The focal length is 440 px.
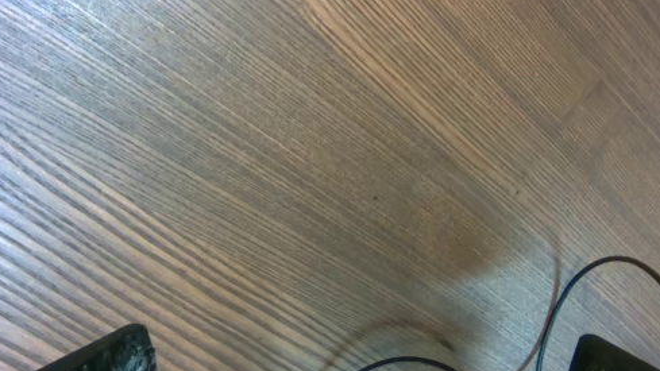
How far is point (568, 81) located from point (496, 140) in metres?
0.061

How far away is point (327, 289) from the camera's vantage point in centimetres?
24.9

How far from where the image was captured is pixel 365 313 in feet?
0.844

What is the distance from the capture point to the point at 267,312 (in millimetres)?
244

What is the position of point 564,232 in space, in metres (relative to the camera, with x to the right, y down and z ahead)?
(0.157, 0.032, 0.279)

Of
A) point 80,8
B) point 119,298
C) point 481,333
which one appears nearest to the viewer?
point 80,8

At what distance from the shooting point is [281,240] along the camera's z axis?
238mm

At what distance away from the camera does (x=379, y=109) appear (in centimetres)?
23.6

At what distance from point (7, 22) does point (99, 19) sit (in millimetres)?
34

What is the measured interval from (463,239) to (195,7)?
0.191m

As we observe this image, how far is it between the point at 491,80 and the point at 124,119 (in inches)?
7.61

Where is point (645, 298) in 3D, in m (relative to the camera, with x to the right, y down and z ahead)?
(0.240, 0.086, 0.308)

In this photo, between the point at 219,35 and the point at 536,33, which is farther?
the point at 536,33

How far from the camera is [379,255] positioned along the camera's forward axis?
0.252m

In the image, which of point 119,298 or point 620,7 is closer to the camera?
point 119,298

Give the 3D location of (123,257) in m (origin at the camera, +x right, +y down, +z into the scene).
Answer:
(-0.100, 0.035, 0.222)

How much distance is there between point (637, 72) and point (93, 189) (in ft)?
1.061

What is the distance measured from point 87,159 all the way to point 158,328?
0.300 ft

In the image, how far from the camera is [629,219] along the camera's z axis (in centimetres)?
29.0

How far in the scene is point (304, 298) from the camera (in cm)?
24.7

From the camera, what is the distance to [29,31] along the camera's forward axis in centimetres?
19.6

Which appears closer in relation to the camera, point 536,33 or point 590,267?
point 536,33

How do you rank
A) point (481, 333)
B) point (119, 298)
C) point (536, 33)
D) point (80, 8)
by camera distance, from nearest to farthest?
point (80, 8), point (119, 298), point (536, 33), point (481, 333)
